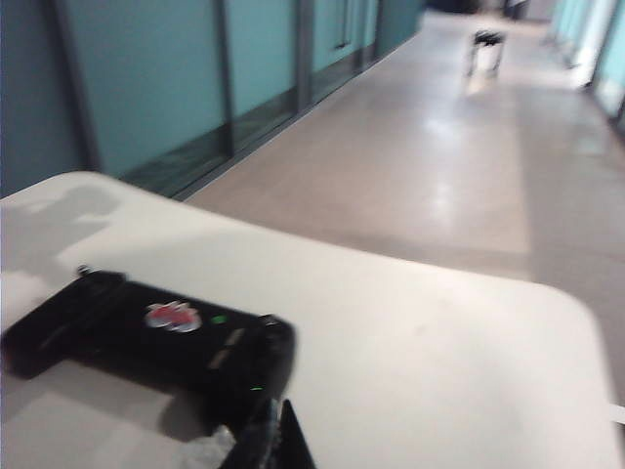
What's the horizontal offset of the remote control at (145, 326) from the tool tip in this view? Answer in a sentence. The side-to-side move that centers the gripper on the remote control at (145, 326) is 137 mm to the left.
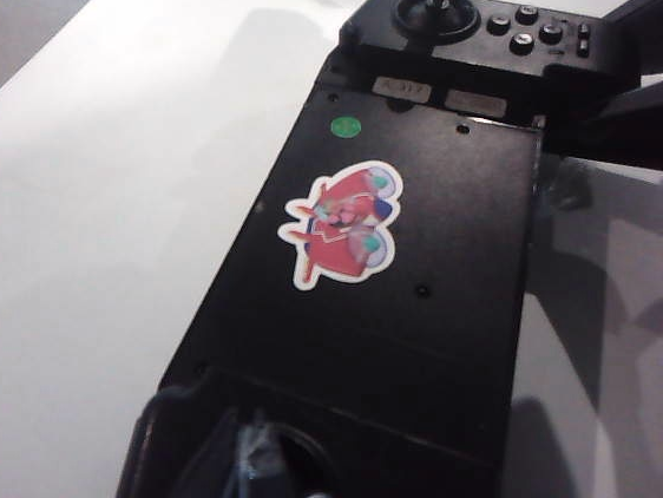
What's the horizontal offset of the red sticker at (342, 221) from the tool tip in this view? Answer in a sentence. The side-to-side move that centers the gripper on the red sticker at (342, 221) is 22 mm to the right.
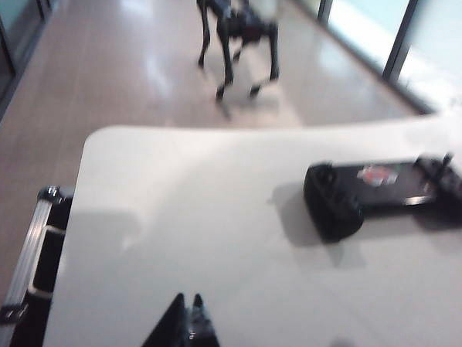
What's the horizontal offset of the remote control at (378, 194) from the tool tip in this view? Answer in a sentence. The side-to-side move that centers the gripper on the remote control at (378, 194) is 205 mm to the right.
